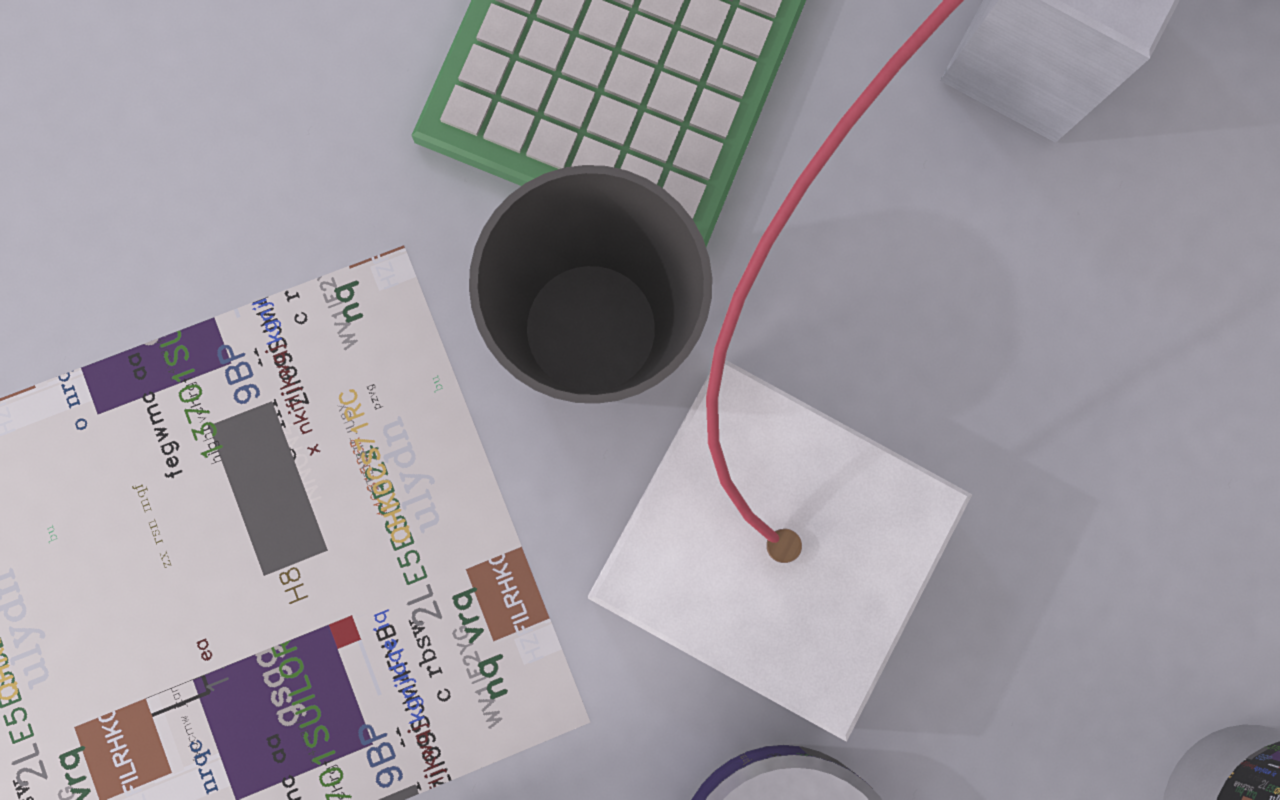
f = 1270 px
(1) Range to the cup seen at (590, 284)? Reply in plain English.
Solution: 52.5cm, roughly.
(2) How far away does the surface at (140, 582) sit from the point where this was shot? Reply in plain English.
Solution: Around 50.6cm.
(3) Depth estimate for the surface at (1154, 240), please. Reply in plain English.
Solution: Close to 54.1cm.
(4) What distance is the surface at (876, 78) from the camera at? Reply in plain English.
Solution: That's 36.4cm.
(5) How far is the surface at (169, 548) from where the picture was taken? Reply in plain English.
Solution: Approximately 50.8cm.
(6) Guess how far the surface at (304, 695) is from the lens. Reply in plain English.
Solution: Maybe 50.3cm.
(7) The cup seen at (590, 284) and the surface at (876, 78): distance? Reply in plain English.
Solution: Somewhere around 18.9cm.
